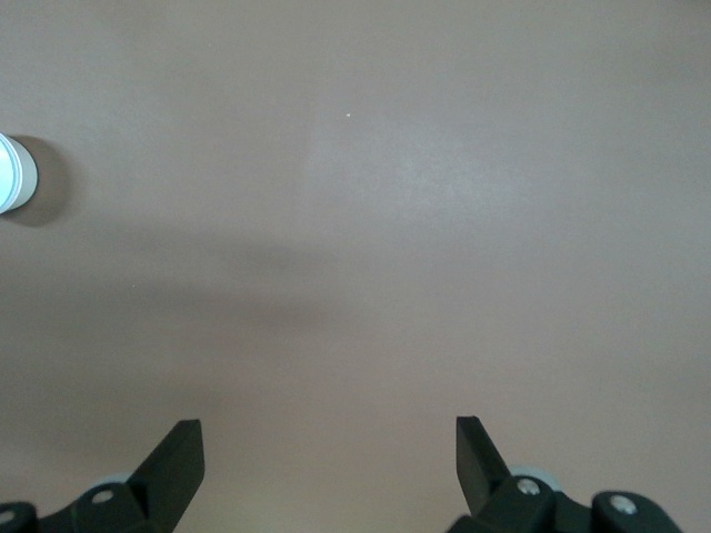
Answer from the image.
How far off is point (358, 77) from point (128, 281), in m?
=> Around 0.423 metres, point to point.
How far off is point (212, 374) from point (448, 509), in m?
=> Around 0.410 metres, point to point.
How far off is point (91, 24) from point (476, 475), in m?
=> Around 0.685 metres, point to point.
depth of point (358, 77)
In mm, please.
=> Around 565 millimetres.
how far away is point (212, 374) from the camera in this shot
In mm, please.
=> It's about 618 millimetres away.
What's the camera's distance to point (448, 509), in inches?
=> I'd say 25.7 inches.
